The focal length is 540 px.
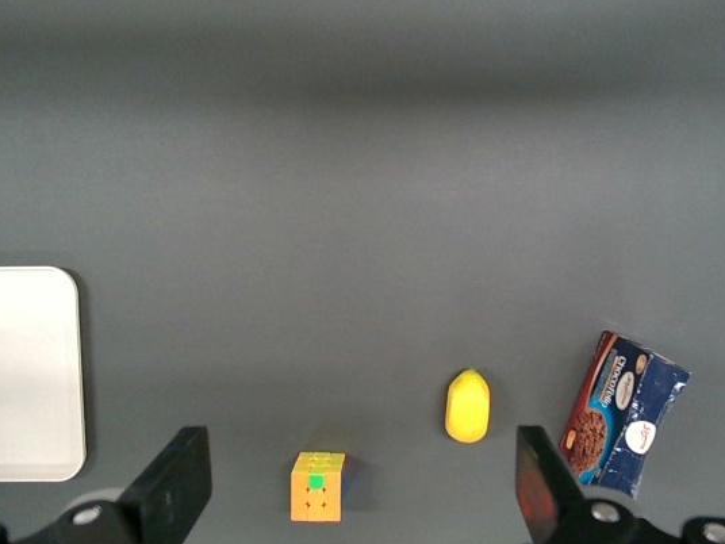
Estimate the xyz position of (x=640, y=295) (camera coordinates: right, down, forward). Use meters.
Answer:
(0.308, 0.026, 0.582)

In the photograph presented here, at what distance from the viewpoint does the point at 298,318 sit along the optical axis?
61.9cm

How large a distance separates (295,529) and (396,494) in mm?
127

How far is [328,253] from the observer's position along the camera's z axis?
608 mm

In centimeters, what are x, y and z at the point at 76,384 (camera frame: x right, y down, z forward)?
(-32.9, 13.0, 64.9)

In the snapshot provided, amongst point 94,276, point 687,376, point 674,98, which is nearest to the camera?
point 687,376

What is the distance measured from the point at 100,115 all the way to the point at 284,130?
0.206 metres

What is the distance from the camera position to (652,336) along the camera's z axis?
1.928ft

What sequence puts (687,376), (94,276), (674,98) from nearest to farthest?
(687,376)
(674,98)
(94,276)

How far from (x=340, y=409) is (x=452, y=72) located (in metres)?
0.400

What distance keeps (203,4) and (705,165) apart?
0.575 metres

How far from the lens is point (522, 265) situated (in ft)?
1.932

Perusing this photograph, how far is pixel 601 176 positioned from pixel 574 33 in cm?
15.7

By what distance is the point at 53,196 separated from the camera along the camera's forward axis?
629 mm

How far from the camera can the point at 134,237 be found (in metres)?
0.626

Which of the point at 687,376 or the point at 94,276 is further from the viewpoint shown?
the point at 94,276

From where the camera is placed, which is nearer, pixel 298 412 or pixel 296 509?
pixel 296 509

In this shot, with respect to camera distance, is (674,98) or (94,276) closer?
(674,98)

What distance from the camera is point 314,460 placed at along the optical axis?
0.609 m

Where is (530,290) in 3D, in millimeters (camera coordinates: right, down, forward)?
(188, 20, 591)

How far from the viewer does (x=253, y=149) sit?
1.975ft

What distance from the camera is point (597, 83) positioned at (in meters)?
0.562

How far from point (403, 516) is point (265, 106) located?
494 millimetres
